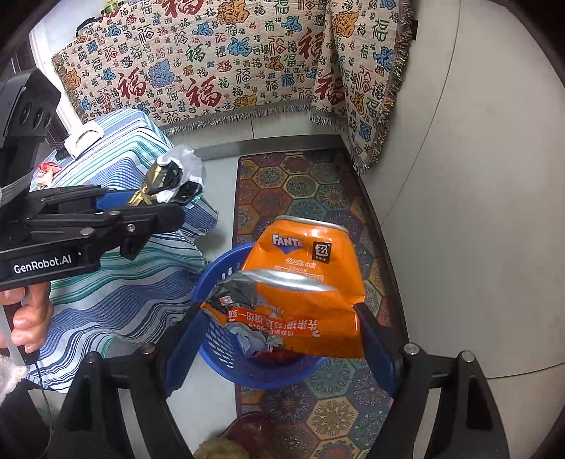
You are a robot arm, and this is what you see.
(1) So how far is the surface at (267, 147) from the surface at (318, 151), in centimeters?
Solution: 22.4 centimeters
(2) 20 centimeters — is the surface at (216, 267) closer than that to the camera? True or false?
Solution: false
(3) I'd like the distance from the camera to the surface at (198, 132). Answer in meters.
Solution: 0.712 meters
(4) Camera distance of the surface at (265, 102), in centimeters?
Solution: 62.4 centimeters
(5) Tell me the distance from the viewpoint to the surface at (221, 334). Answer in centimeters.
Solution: 41.8 centimeters
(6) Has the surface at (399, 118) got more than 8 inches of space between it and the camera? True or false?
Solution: true
